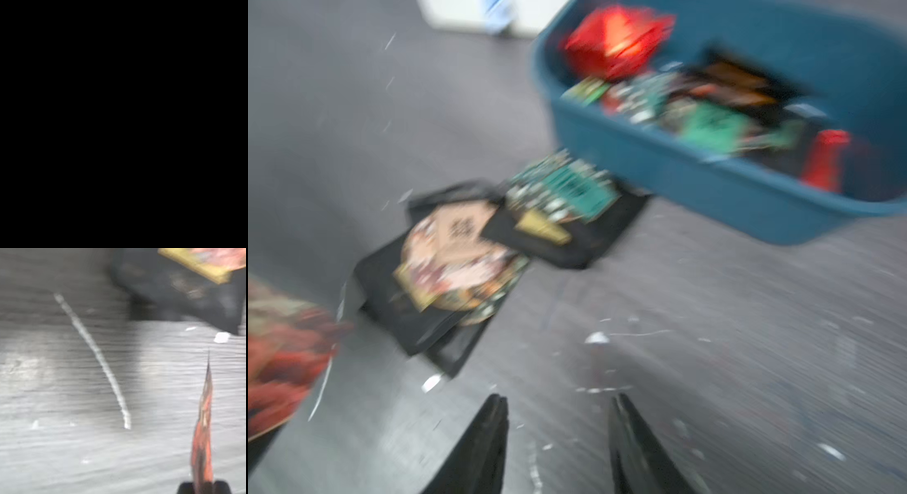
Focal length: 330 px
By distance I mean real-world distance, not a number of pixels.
The distance from the spot at x=53, y=394 to the spot at x=13, y=322 is four centimetres.
The distance from the spot at x=182, y=393 to the spot at x=31, y=319 is nine centimetres.
The distance from the spot at x=234, y=357 to the spot at x=178, y=424 is five centimetres.
The spot at x=234, y=357 has a depth from the camera of twenty centimetres.
Between the spot at x=13, y=322 and the spot at x=16, y=484, the one closer to the camera is the spot at x=13, y=322.
